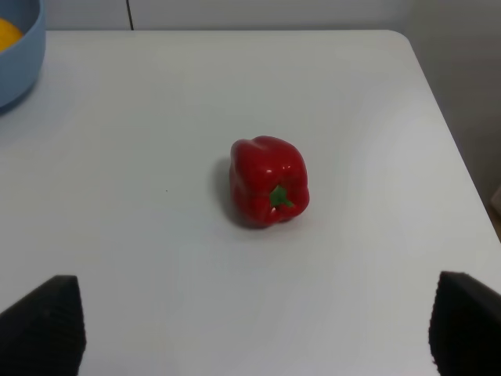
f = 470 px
**Question:** Determine the vector, in cm, from the camera's origin to the pepper, with components along x right, y down, z forward.
**Answer:** [1.8, -1.2, 42.3]

